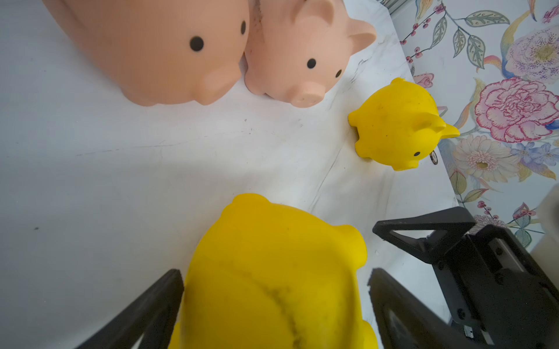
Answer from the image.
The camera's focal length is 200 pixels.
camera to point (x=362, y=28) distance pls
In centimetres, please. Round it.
~16 cm.
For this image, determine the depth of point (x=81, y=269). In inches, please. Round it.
~4 in.
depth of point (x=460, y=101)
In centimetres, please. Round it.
~56 cm.
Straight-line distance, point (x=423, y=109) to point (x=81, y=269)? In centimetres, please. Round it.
~35 cm.
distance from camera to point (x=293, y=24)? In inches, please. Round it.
~6 in.
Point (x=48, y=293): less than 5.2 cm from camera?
No.
